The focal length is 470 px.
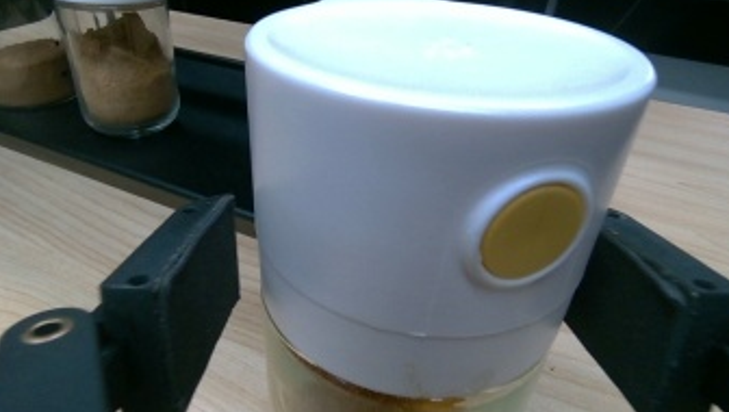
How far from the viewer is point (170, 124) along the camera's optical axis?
0.244 m

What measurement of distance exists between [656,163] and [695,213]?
0.040 meters

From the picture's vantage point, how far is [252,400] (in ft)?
0.353

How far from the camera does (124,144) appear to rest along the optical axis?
22.1cm

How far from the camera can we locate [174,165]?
203 mm

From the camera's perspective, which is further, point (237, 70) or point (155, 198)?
point (237, 70)

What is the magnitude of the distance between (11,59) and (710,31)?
1716mm

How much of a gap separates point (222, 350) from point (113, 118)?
158 millimetres

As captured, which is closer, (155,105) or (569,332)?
(569,332)

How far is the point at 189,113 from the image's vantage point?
258 millimetres

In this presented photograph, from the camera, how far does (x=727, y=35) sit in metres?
1.368

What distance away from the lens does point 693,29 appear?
140.6cm

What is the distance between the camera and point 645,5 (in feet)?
4.726

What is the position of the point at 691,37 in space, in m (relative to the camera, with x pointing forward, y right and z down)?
(1.419, 0.981, -0.507)

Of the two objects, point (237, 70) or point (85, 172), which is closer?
point (85, 172)

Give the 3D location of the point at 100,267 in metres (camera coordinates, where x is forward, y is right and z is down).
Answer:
(0.141, -0.080, 0.019)

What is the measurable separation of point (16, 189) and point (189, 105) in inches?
4.42

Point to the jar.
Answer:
[437, 183]
